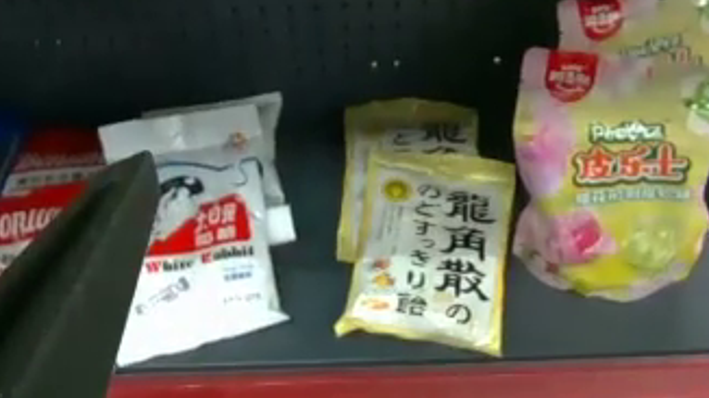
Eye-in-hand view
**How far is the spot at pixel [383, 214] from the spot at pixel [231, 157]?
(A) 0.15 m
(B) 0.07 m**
A

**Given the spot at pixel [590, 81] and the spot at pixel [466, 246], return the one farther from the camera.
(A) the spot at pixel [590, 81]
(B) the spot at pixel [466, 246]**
B

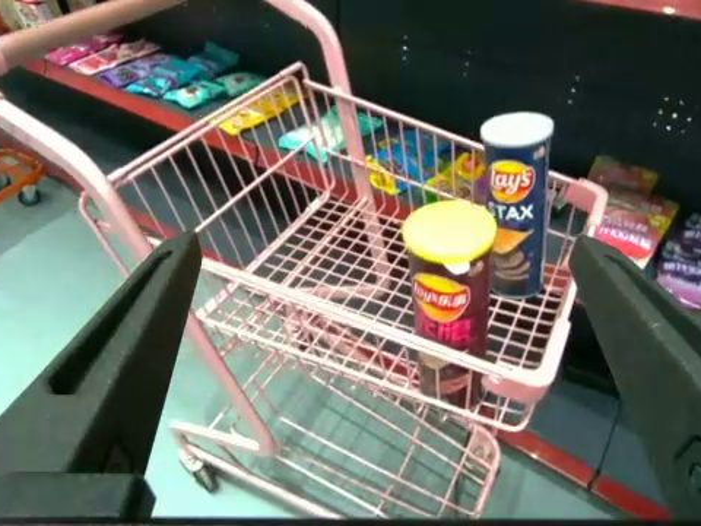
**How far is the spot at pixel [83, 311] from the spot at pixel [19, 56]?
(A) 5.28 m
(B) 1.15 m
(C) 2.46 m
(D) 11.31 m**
B

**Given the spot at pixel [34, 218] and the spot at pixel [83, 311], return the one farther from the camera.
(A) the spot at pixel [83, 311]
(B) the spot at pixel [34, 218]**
B

